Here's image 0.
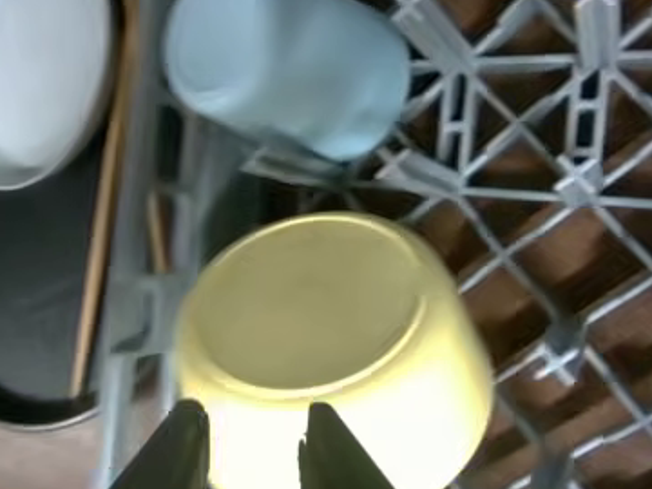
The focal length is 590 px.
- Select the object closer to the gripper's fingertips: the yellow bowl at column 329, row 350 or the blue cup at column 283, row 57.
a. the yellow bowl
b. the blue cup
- a. the yellow bowl
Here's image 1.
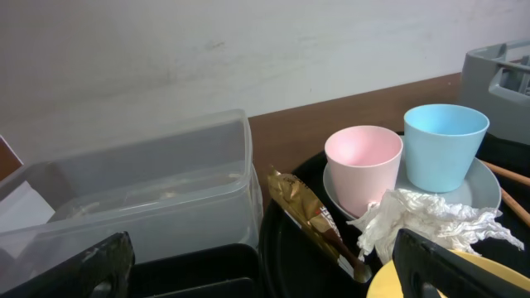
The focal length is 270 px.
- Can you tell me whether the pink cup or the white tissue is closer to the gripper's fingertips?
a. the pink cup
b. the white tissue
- b. the white tissue
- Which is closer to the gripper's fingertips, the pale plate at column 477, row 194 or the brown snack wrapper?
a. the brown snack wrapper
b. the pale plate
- a. the brown snack wrapper
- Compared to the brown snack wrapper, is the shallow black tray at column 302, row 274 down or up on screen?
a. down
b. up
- a. down
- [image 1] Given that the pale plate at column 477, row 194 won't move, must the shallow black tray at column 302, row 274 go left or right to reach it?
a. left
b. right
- b. right
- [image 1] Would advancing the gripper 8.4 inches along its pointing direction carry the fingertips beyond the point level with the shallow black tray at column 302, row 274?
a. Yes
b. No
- a. Yes
